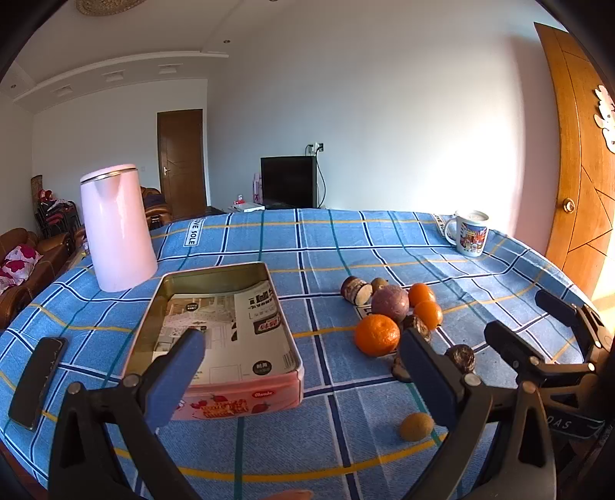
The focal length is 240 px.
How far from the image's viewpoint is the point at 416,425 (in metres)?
0.128

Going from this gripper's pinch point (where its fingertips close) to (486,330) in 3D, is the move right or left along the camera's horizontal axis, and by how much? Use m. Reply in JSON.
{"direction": "right", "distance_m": 0.127}

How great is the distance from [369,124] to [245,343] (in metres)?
1.568

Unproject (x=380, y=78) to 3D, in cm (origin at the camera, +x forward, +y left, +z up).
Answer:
(110.9, -51.8, 119.9)

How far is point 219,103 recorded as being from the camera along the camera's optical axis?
2999mm

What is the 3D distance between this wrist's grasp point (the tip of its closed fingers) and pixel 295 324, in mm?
149

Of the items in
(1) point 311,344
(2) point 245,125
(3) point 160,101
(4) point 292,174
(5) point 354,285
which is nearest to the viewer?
(1) point 311,344

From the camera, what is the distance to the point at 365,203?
1570 mm

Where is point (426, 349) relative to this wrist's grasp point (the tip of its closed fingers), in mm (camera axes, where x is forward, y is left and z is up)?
(-48, -52, 0)

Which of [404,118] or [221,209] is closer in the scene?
[404,118]

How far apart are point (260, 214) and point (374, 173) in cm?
118.4

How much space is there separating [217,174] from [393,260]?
3890 millimetres

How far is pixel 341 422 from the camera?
6.11 inches

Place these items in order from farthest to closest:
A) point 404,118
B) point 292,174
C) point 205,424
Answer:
1. point 292,174
2. point 404,118
3. point 205,424

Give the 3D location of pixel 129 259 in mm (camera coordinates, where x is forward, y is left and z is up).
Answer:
(332, 300, 7)

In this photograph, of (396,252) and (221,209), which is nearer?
(396,252)

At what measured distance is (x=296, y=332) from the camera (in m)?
0.262

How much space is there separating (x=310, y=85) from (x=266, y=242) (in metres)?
1.827

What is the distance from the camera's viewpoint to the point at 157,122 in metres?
3.032

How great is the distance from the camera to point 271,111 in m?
2.081

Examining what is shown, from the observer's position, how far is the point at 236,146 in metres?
2.880

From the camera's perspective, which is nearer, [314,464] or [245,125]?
[314,464]

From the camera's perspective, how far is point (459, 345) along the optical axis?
0.191m

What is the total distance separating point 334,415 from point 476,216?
0.550 meters

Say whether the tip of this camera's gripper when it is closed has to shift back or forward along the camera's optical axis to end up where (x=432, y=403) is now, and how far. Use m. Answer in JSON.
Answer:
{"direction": "back", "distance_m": 0.064}

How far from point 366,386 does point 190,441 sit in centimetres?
16.0

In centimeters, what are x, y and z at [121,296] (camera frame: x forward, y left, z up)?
(31.0, 30.4, -5.6)
